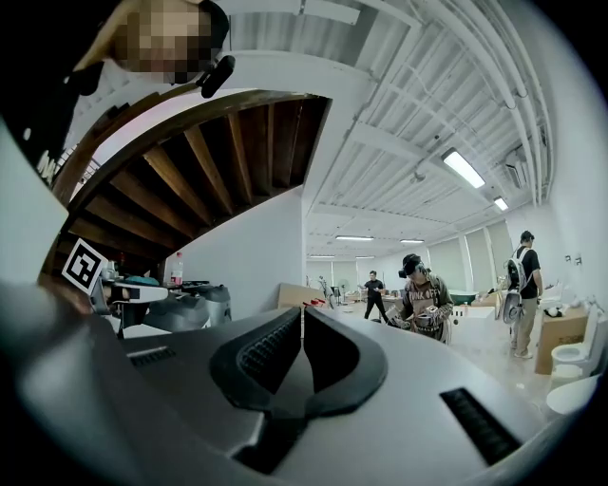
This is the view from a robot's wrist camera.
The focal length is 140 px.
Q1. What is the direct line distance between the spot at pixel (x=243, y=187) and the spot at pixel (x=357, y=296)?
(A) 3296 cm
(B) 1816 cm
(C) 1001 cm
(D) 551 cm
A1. D

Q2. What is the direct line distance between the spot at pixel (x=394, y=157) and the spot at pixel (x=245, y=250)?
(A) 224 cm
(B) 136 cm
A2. A

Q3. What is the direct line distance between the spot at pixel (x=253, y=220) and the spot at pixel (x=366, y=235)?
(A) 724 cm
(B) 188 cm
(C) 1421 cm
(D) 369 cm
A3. D

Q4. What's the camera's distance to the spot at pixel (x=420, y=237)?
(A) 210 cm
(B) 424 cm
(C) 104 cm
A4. B

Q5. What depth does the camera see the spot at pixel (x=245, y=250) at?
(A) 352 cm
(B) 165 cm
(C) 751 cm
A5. B

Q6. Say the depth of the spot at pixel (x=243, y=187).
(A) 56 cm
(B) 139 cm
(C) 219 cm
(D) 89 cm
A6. B

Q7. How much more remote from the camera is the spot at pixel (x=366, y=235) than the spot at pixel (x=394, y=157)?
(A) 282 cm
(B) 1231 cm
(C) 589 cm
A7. A

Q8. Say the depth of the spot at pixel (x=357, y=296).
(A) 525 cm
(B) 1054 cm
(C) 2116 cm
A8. A

